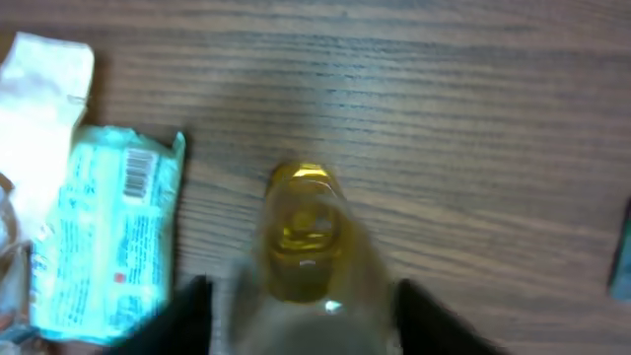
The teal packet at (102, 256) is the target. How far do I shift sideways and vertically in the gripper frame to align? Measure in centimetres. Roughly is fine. left: 12 / down: 4
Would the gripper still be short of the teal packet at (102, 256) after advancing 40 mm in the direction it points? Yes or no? yes
